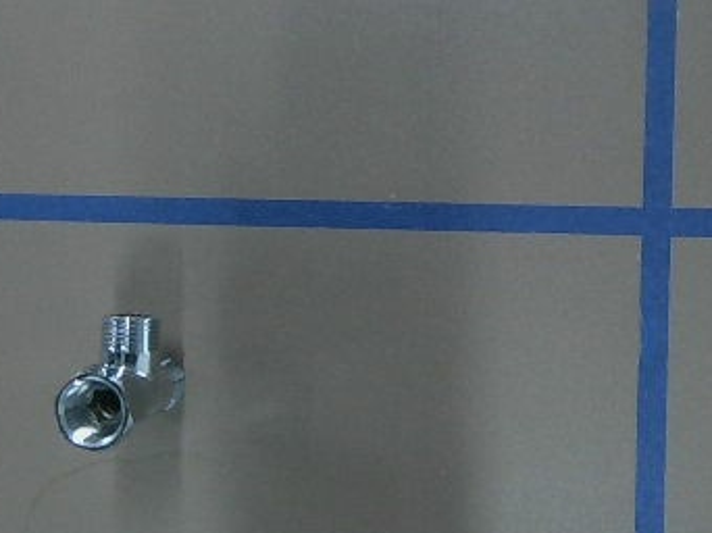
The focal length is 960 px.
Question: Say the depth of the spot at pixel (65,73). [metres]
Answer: I'd estimate 0.367 m.

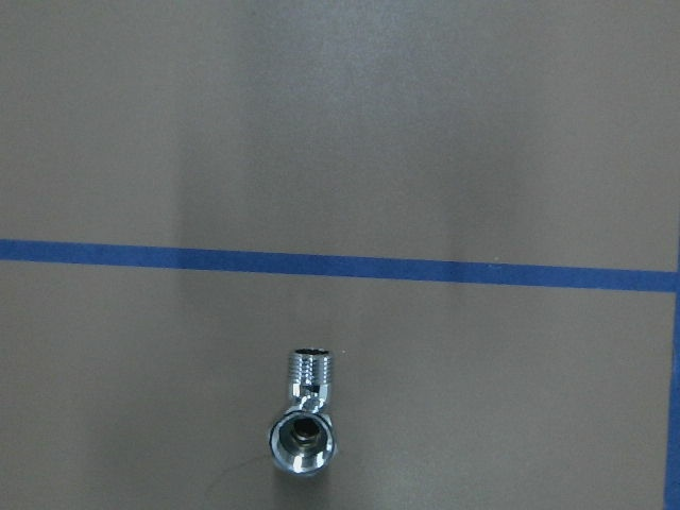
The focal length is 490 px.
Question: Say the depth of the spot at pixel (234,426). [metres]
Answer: I'd estimate 0.239 m.

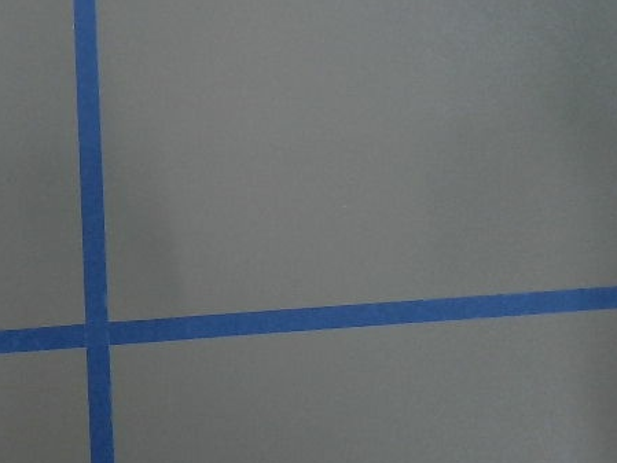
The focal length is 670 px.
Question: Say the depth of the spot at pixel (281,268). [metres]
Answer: I'd estimate 0.301 m.

